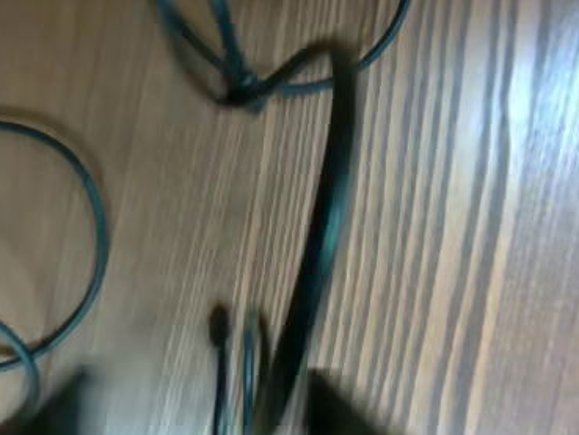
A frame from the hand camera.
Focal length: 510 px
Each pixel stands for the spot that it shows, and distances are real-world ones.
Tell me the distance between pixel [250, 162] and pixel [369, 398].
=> They're about 0.152 m apart.
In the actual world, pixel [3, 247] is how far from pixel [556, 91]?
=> ~0.329 m
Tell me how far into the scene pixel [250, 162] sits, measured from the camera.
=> It's 0.293 m away.
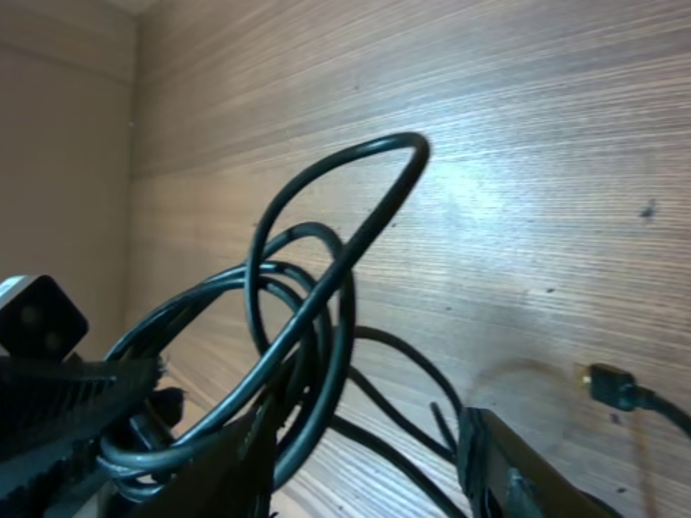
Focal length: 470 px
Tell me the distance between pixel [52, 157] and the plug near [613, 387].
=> They're about 0.814 m apart.
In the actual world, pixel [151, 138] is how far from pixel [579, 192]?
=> ~0.677 m
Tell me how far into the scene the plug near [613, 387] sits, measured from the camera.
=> It's 0.265 m away.
